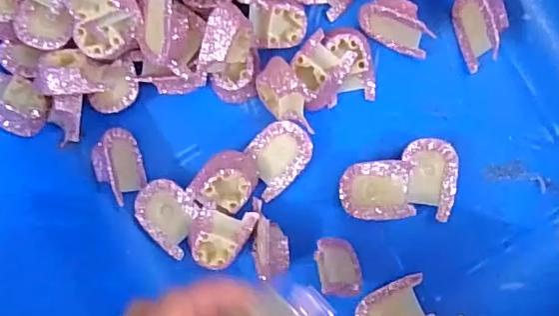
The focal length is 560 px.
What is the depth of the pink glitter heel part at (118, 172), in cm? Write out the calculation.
Edges: (102, 135), (145, 186)
True span ≈ 4.9 cm
Span in pixels = sqrt((145 - 102)^2 + (186 - 135)^2) = 67 px
Distance = focal length * true span / span in pixels = 560 * 4.9 / 67 = 41.0 cm
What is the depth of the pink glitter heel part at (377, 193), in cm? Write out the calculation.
Edges: (338, 190), (408, 190)
True span ≈ 5.1 cm
Span in pixels = 408 - 338 = 70 px
Distance = focal length * true span / span in pixels = 560 * 5.1 / 70 = 40.8 cm
